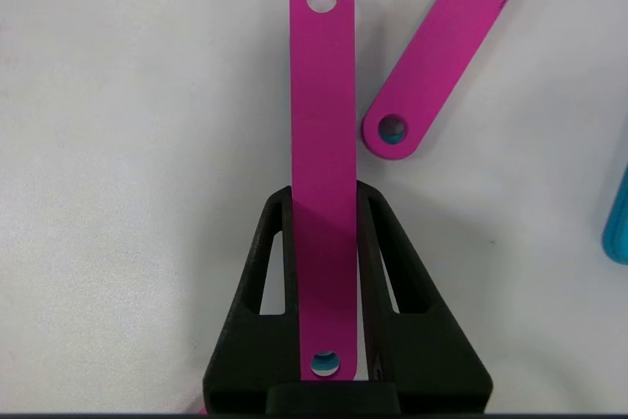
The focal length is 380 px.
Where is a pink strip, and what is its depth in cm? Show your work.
Position in the image: (460, 19)
Endpoints: (403, 53), (454, 85)
Size in the image = √((454 − 403)² + (85 − 53)²) = 60 px
Actual size ≈ 2.0 cm
Depth = focal length × actual size / size in the image = 380 × 2.0 / 60 = 12.7 cm
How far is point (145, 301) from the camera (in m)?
0.132
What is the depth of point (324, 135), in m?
0.115
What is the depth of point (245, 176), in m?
0.133
